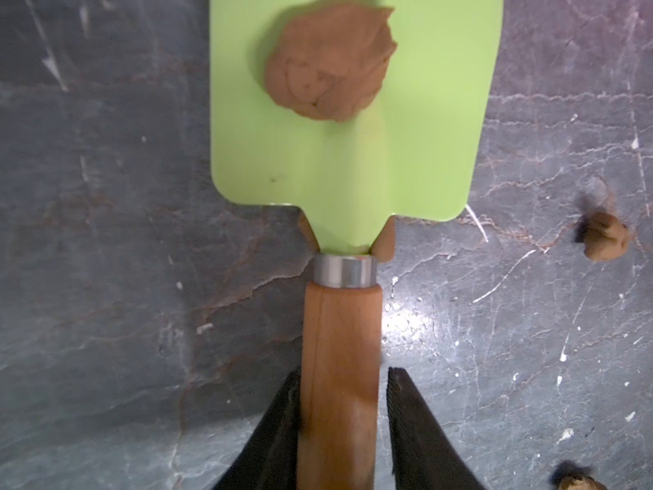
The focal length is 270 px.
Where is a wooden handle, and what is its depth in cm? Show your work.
Location: (348, 407)
Edge pixels: (301, 386), (378, 389)
Size in the image = sqrt((378 - 301)^2 + (389 - 386)^2) = 77 px
Actual size ≈ 2.1 cm
Distance from the camera = focal length * actual size / size in the image = 270 * 2.1 / 77 = 7.4 cm
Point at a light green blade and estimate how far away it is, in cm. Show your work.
Location: (392, 162)
Edge pixels: (211, 127), (481, 127)
Size in the image = 481 - 211 = 270 px
Actual size ≈ 7.4 cm
Distance from the camera = focal length * actual size / size in the image = 270 * 7.4 / 270 = 7.4 cm
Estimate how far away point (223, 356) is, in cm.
8.5
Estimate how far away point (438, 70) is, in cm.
7.7
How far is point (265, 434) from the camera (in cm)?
6.9
